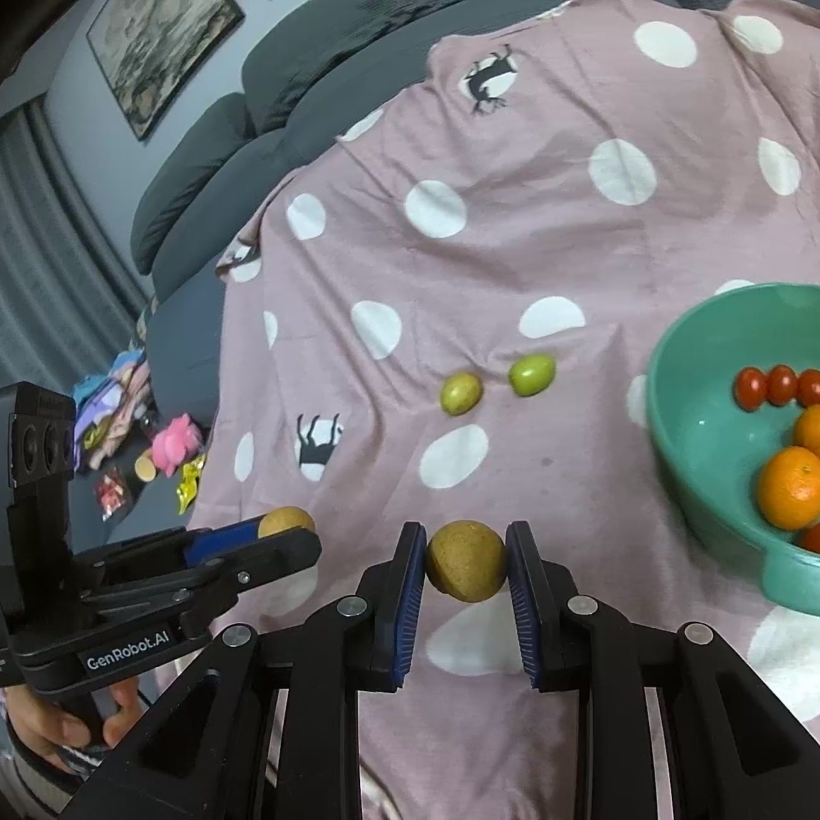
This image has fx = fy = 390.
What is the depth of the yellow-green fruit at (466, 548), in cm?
11.4
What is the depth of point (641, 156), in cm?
28.2
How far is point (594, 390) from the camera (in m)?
0.309
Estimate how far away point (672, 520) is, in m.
0.176
